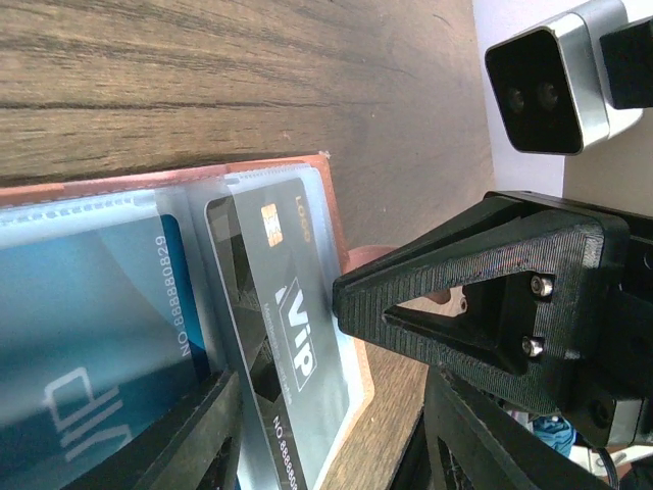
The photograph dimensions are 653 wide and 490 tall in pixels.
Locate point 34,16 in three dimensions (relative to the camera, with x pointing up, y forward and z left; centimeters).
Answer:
(4.3, 7.4, 5.5)

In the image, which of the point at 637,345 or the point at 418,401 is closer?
the point at 637,345

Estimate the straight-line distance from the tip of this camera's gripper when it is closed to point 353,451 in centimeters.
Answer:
8.6

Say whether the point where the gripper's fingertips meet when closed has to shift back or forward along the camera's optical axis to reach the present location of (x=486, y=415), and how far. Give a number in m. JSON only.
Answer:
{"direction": "back", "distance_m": 0.028}

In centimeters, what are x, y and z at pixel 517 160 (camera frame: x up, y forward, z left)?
(13.2, 59.9, -28.2)

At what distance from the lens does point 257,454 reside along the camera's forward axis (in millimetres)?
102

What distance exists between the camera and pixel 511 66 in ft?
0.451

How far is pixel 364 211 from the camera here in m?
0.191

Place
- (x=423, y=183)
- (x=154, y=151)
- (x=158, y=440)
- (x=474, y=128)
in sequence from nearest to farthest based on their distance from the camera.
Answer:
(x=158, y=440) → (x=154, y=151) → (x=423, y=183) → (x=474, y=128)

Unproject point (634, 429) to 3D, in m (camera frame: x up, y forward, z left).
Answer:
(-0.052, 0.113, -0.087)

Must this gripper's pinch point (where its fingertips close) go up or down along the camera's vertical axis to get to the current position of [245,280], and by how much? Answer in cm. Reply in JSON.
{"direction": "up", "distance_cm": 2.7}

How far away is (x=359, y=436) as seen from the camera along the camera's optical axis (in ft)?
0.557

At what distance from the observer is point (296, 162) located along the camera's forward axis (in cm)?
13.7

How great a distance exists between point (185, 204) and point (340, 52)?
0.130 meters

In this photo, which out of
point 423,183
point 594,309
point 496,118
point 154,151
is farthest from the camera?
point 496,118

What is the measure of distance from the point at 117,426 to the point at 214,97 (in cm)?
8.5

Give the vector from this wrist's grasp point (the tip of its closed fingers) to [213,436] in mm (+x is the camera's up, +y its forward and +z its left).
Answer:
(0, -22, 22)

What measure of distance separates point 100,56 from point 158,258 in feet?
0.149

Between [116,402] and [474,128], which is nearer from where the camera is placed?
[116,402]

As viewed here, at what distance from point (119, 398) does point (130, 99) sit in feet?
0.209

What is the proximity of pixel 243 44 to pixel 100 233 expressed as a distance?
8.4 centimetres

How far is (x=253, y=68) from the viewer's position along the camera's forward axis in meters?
0.128

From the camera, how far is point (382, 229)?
206 millimetres

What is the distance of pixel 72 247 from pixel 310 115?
0.362 ft

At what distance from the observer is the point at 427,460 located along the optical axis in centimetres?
24.1

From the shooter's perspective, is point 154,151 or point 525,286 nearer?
point 154,151

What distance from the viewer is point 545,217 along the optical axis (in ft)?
0.411
